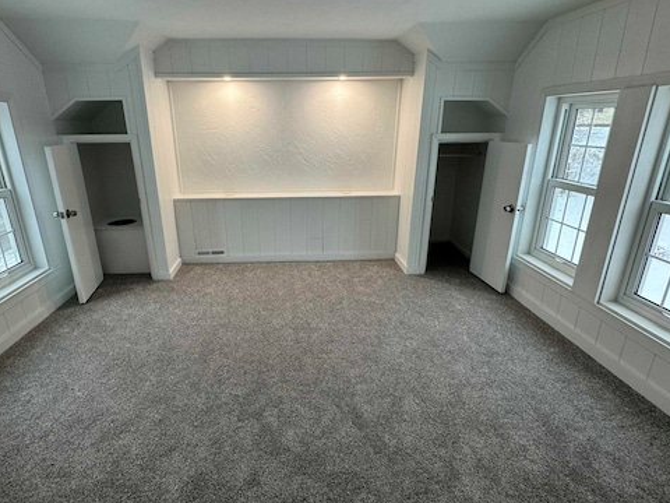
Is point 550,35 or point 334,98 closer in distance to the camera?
point 550,35

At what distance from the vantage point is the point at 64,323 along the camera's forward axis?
2769 mm

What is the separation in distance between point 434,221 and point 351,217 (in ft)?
4.65

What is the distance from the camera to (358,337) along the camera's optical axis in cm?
278

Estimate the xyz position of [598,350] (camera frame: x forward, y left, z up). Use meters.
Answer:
(2.63, -1.78, -0.67)

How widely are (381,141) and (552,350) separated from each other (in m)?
2.58

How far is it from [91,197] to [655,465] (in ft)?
16.0

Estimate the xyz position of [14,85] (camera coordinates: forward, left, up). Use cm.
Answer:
(250, 250, 129)

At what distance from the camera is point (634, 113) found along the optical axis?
2.28 metres

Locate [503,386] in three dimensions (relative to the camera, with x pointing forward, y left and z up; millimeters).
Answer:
(2339, -1027, -833)

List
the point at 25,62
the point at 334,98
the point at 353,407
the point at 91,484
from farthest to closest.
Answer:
the point at 334,98, the point at 25,62, the point at 353,407, the point at 91,484

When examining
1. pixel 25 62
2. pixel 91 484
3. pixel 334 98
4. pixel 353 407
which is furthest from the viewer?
pixel 334 98

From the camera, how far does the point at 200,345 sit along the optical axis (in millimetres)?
2591

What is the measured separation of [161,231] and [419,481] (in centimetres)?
307

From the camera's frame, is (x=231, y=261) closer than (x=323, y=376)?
No

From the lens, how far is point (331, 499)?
1.59 meters

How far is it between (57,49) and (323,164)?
8.56 feet

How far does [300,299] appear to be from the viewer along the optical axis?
10.8 ft

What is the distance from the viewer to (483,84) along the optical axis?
11.2 feet

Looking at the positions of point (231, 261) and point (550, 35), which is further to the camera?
point (231, 261)

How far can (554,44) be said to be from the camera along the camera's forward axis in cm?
286

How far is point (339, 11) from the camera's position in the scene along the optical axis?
2.51 meters

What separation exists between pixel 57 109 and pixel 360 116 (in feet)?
9.65
